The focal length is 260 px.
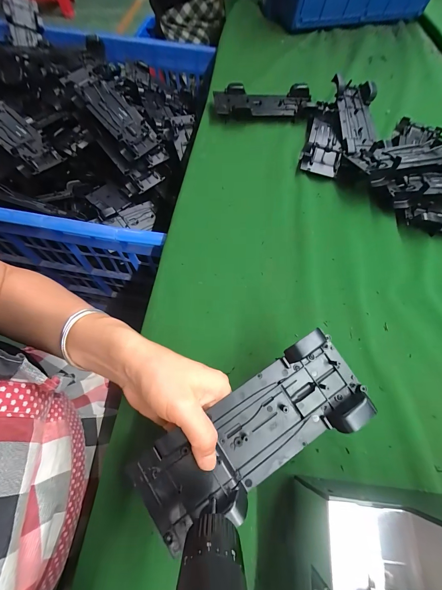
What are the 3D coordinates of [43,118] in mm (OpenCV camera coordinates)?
(-350, -349, 511)

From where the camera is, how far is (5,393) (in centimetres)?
18.3

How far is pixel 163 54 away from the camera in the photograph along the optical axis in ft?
2.36

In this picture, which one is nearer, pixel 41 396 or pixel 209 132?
pixel 41 396

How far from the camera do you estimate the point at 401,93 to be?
56.1 centimetres

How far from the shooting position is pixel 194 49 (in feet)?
2.21

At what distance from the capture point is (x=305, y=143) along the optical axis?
0.46 m

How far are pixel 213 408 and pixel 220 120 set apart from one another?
50.6 cm

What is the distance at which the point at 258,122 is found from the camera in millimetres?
495

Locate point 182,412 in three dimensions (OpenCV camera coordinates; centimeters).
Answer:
(-2.7, 8.4, 18.4)

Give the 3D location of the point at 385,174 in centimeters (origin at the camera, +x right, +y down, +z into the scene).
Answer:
(24.7, -18.1, 38.8)

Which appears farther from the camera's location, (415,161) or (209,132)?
(209,132)

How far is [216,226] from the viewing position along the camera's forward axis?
0.38m

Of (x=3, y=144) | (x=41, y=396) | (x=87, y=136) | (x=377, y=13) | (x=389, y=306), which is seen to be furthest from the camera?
(x=377, y=13)

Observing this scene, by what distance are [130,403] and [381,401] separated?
0.858 ft

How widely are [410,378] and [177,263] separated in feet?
1.03

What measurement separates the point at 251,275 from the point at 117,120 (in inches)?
17.01

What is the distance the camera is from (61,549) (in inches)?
9.32

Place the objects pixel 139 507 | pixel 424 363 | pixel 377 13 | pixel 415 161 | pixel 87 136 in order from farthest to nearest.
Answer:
1. pixel 377 13
2. pixel 87 136
3. pixel 415 161
4. pixel 424 363
5. pixel 139 507

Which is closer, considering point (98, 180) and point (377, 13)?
point (98, 180)

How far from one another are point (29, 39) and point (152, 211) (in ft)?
2.18

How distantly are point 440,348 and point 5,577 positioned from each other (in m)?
0.44

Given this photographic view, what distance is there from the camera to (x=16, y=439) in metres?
0.18
